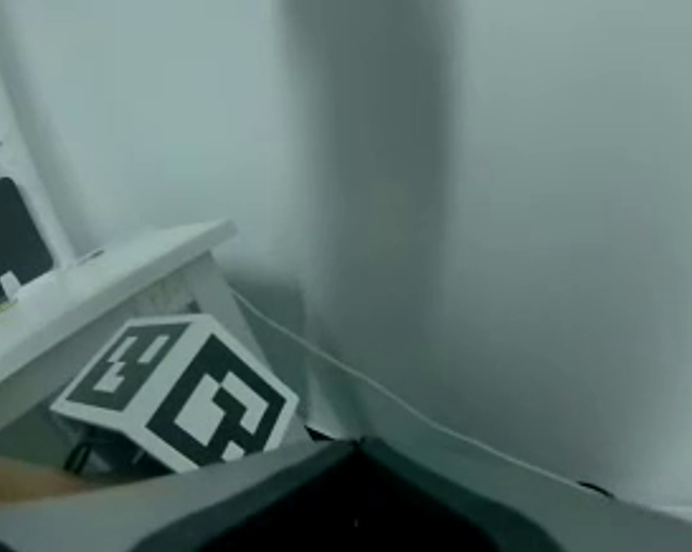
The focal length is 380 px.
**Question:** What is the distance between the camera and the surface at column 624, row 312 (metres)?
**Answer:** 0.351 m

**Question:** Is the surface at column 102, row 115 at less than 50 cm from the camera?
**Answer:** No

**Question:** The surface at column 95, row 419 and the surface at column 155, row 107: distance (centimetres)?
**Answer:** 70.8 cm

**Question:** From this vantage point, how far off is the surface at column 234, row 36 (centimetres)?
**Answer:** 46.6 cm

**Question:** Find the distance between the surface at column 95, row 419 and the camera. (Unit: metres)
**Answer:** 0.137 m

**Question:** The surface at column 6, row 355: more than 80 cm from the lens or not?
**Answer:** No

